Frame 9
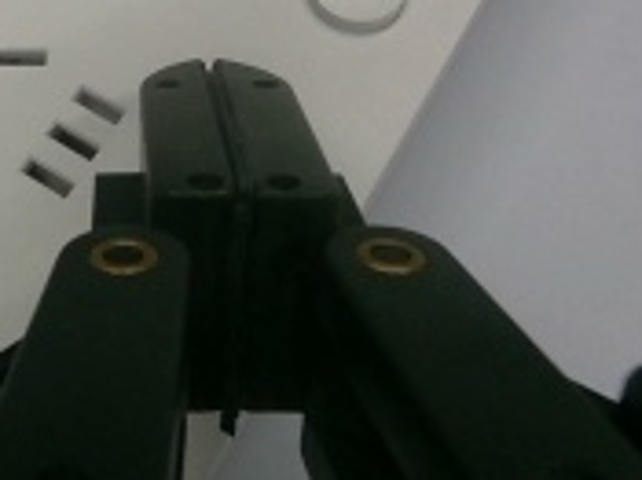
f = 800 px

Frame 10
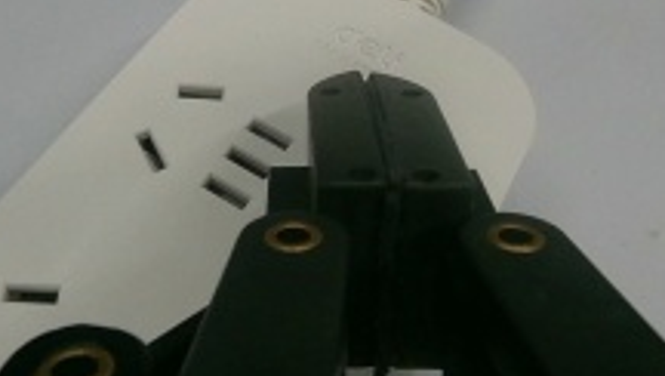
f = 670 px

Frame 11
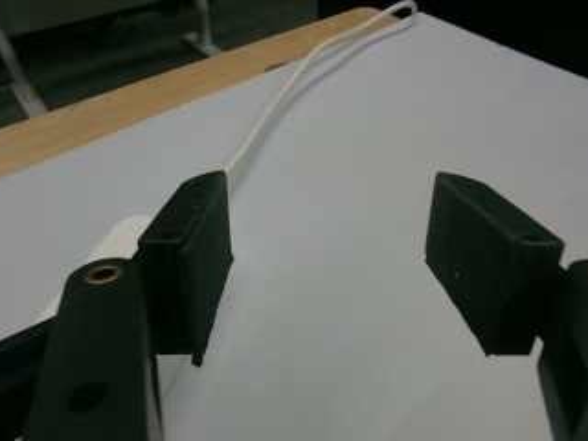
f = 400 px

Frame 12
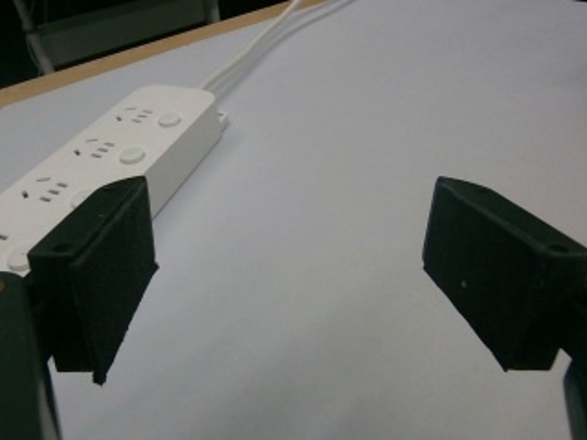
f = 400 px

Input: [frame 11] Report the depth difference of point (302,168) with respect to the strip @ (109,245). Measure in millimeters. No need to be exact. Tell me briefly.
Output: Estimated 99mm.
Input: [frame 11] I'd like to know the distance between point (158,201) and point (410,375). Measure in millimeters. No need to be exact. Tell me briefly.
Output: Estimated: 210mm.
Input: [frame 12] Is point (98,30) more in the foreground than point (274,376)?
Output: No.
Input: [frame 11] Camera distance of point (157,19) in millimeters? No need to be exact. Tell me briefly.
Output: 2210mm or so.
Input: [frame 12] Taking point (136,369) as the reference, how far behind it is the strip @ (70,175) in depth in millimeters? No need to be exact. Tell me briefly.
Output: by 53mm
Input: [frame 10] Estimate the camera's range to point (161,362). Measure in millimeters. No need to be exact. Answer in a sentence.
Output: It's 68mm away.
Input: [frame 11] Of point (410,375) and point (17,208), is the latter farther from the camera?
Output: Yes.
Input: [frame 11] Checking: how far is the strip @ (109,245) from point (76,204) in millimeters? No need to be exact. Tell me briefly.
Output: Around 84mm.
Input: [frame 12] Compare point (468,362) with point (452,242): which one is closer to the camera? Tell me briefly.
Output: Looks like point (452,242).
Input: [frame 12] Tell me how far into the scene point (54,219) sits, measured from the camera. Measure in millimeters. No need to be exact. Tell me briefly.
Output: Close to 190mm.
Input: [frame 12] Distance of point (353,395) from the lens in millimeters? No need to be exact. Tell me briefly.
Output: Around 155mm.
